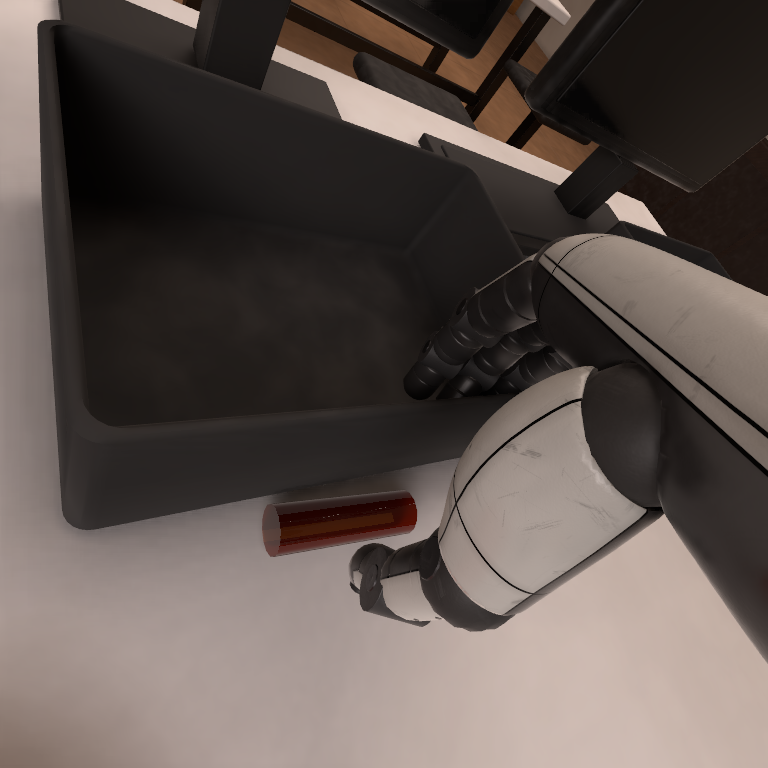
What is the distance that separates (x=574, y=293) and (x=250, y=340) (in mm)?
232

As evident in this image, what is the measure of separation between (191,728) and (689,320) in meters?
0.246

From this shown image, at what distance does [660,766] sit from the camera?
0.323 m

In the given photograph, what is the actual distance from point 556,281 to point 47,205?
0.210 m

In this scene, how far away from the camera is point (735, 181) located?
3246 millimetres

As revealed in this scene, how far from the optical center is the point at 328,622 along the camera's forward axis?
0.254 metres

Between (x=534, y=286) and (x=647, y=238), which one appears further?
(x=647, y=238)

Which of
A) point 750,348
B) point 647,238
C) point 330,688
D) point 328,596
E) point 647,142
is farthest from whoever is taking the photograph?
point 647,142

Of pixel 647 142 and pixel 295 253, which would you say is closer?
pixel 295 253

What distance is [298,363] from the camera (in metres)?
0.321

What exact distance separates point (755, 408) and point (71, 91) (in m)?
0.322

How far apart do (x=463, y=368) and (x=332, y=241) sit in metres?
0.207

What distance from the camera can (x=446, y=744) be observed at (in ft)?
0.835

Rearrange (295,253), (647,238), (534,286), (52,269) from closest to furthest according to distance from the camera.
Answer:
1. (534,286)
2. (52,269)
3. (295,253)
4. (647,238)

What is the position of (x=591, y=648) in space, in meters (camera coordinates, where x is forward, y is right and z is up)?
(0.343, 0.155, -0.198)

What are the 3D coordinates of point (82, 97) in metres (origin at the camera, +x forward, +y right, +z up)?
(0.246, -0.162, 0.154)

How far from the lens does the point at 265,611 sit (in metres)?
0.240

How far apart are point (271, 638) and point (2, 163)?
1.076ft

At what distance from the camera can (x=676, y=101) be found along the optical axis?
588mm

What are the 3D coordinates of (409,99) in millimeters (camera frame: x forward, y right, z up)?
(1353, 75, 839)

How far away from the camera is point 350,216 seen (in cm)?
39.0

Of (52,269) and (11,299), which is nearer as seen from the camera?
(52,269)

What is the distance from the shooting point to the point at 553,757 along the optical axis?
0.932 ft
